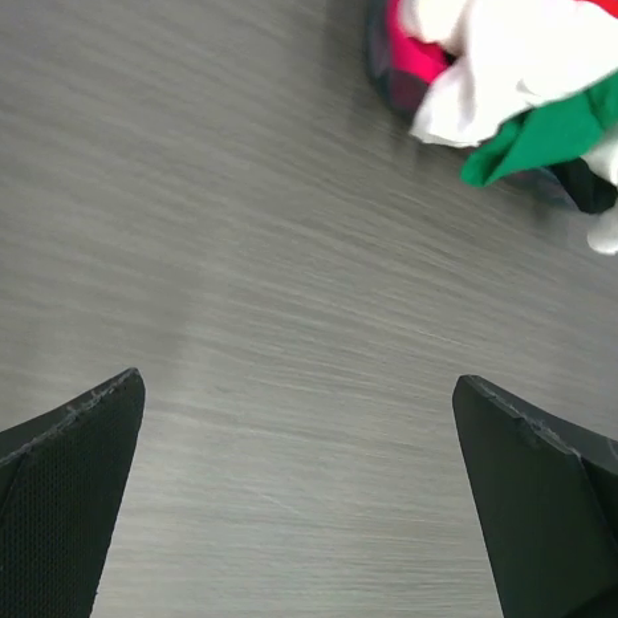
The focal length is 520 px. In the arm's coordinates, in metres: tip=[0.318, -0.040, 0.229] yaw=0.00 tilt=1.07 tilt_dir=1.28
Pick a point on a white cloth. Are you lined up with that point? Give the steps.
White cloth: pixel (535, 49)
Going straight down, the gripper lands at: (151, 381)
Error right in the picture ≈ 0.196 m
Error up in the picture ≈ 0.205 m
Picture right, in the arm's axes = (cos(yaw), sin(yaw)) = (cos(0.00), sin(0.00)) = (1.000, 0.000)
Picture up, in the arm's axes = (-sin(yaw), cos(yaw)) = (0.000, 1.000)
Move = error right × picture right + error up × picture up = 0.196 × (1.000, 0.000) + 0.205 × (0.000, 1.000) = (0.196, 0.205) m
Target = tip + move = (0.318, -0.040) + (0.196, 0.205) = (0.514, 0.165) m
Length of the move = √(0.196² + 0.205²) = 0.284 m
Lined up (within 0.02 m)? 0.284 ≥ 0.02, so no
